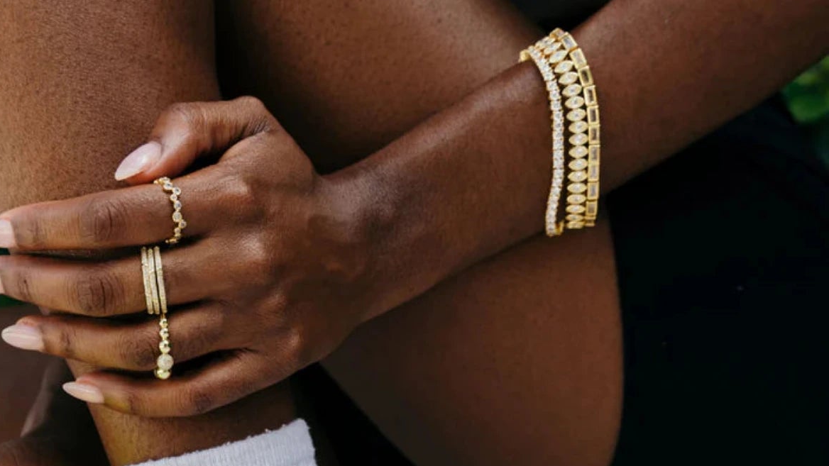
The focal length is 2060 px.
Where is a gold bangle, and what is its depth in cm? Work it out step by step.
Pixel: (578, 130)
Edges: (558, 28), (584, 226)
Size in pixels = √((584 - 558)² + (226 - 28)²) = 200 px
True size ≈ 6.4 cm
Distance = focal length × true size / size in pixels = 2060 × 6.4 / 200 = 65.9 cm
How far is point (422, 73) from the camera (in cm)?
67.2
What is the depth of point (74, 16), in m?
0.606
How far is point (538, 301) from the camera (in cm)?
69.7
